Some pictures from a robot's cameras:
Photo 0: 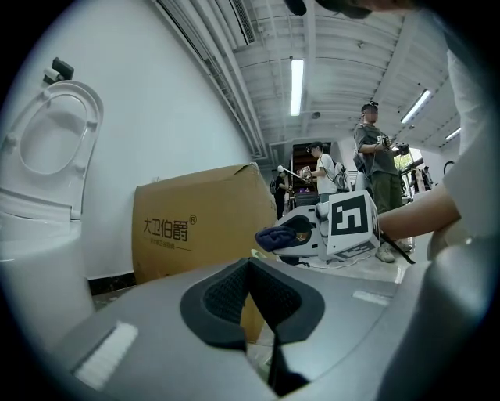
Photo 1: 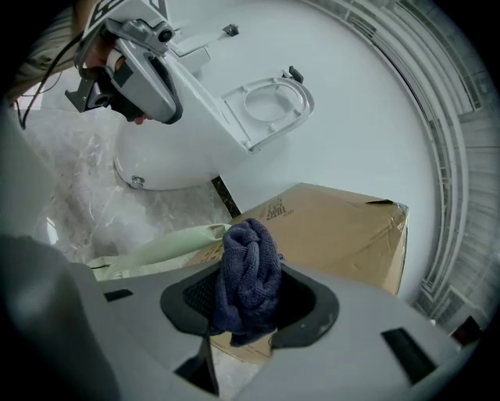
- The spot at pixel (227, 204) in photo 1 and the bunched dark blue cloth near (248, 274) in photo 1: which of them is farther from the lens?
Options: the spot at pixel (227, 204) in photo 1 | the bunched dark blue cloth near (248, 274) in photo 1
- the spot at pixel (227, 204) in photo 1
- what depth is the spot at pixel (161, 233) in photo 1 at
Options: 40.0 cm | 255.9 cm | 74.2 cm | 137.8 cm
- 40.0 cm
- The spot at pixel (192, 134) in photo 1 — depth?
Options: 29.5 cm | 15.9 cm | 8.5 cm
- 29.5 cm
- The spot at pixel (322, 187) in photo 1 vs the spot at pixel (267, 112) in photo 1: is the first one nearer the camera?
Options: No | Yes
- Yes
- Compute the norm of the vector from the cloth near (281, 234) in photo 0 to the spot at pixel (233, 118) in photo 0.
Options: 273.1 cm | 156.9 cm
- 273.1 cm
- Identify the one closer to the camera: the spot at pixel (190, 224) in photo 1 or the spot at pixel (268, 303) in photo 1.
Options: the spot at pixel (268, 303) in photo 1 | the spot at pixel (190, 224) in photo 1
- the spot at pixel (268, 303) in photo 1
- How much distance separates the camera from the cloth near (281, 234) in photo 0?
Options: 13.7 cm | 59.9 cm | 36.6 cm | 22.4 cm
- 22.4 cm
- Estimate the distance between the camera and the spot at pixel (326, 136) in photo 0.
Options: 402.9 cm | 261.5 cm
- 261.5 cm
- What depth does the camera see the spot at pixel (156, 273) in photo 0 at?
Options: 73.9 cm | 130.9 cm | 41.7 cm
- 41.7 cm
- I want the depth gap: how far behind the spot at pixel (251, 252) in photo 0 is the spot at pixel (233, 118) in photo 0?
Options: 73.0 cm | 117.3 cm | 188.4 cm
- 188.4 cm
